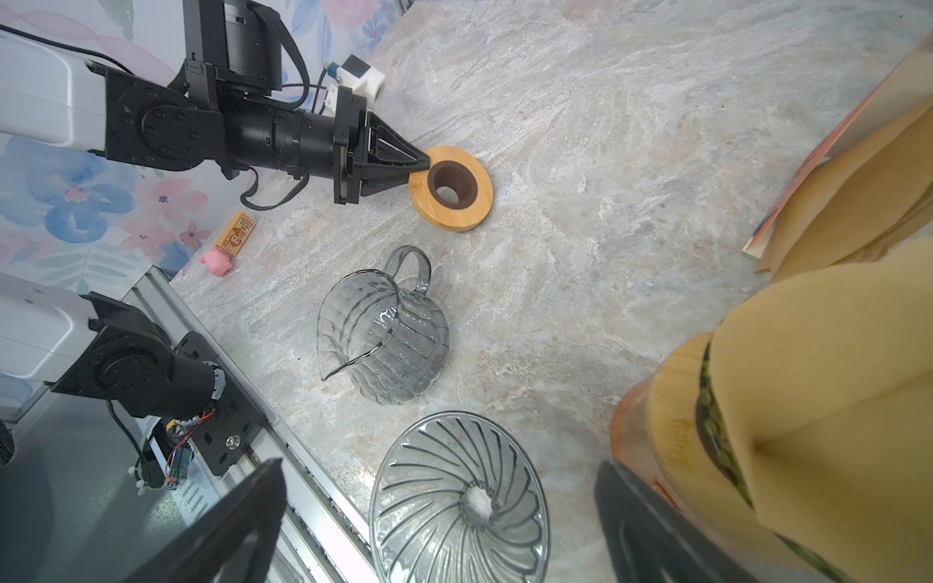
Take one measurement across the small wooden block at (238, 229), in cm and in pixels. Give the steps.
Real span ~ 6.1 cm
Edge pixels: (224, 251), (247, 216)
Span in pixels = sqrt((247 - 224)**2 + (251 - 216)**2) = 42 px
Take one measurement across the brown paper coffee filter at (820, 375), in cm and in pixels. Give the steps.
Real span ~ 8.5 cm
Edge pixels: (820, 269), (820, 555)
Span in pixels = 555 - 269 = 286 px
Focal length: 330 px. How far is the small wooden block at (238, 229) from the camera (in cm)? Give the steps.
Distance from the camera = focal length * real span / span in pixels = 330 * 6.1 / 42 = 47.9 cm
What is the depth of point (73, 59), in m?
0.213
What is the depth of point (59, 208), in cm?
46.1
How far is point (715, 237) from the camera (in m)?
0.298
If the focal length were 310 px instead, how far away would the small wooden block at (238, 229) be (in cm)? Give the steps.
Distance from the camera = focal length * real span / span in pixels = 310 * 6.1 / 42 = 45.0 cm
